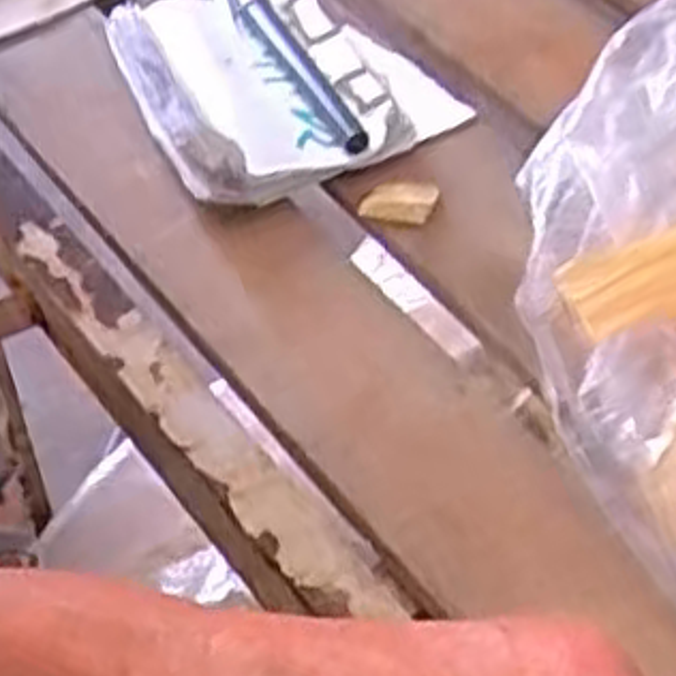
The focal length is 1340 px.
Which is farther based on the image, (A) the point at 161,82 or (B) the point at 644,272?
(A) the point at 161,82

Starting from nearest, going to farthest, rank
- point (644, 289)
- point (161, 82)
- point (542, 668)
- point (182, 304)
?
point (542, 668) < point (644, 289) < point (182, 304) < point (161, 82)

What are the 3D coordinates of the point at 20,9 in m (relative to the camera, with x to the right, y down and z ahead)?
(-0.124, -0.128, 0.526)

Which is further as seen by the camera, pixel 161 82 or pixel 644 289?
pixel 161 82

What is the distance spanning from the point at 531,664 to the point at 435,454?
0.507 feet

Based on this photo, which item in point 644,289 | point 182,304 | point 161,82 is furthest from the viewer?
point 161,82

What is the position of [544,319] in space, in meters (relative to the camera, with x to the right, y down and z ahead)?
(0.059, -0.005, 0.393)

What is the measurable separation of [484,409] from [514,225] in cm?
7.7

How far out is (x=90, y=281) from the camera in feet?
1.412

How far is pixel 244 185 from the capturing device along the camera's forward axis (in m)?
0.441

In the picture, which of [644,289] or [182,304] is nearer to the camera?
[644,289]

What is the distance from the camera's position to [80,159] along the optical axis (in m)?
0.475

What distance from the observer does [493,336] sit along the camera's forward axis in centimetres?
41.8

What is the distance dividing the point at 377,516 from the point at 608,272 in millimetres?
95

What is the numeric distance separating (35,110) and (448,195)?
16.1 cm

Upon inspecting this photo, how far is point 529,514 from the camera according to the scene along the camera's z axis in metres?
0.378

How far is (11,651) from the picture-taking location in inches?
9.41

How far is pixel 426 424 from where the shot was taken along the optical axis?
397mm

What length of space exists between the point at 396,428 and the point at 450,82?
0.517 feet

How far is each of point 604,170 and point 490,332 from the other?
0.198 ft

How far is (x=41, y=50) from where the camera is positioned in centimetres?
51.7

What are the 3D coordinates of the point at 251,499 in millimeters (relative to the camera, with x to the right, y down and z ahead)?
(-25, 46, 380)

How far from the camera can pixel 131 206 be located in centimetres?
45.3
